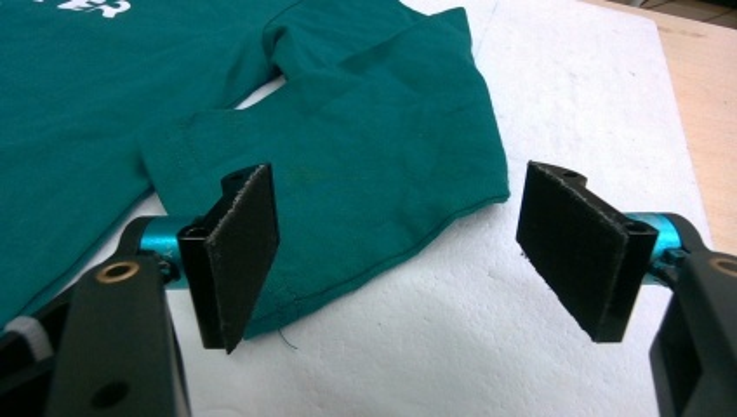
The spot at pixel x=204, y=313 is how far from the camera? Answer in a sentence.
The spot at pixel x=204, y=313 sits about 7.4 cm away.
Which of these two is further from the camera: the spot at pixel x=426, y=127, the spot at pixel x=459, y=195? Answer in a sentence.
The spot at pixel x=426, y=127, it's more distant.
Tell me the depth offset from the spot at pixel x=631, y=235 to the spot at pixel x=284, y=87. Answer in a sentence.
The spot at pixel x=284, y=87 is 11.9 cm farther back.
